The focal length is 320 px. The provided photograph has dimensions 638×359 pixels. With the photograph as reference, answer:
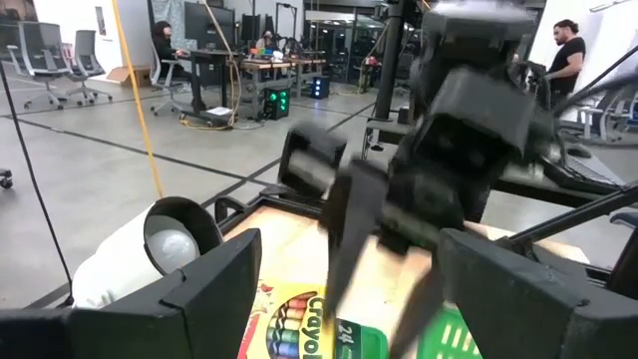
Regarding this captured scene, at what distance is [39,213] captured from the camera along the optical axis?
211.0 centimetres

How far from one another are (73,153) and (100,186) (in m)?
0.89

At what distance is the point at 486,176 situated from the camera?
0.18 m

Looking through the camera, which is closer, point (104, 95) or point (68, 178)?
point (68, 178)

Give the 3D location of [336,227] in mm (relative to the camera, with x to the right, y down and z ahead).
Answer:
(9, 27, 194)

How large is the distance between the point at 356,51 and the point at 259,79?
1.87 metres

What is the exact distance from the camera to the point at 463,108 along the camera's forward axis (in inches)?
6.33

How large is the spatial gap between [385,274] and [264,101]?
4689 millimetres

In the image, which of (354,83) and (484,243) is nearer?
(484,243)

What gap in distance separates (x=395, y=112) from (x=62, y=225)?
2.16 m

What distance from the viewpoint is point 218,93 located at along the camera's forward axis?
5.07 m

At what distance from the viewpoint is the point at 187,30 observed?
3992mm

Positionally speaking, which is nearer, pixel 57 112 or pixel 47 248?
pixel 47 248

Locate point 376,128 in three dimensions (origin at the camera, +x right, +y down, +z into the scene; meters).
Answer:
(0.184, -0.183, 1.084)

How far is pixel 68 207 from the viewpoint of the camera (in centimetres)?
222.4

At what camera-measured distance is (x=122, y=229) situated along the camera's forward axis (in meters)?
0.35

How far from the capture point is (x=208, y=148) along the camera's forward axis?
3568mm
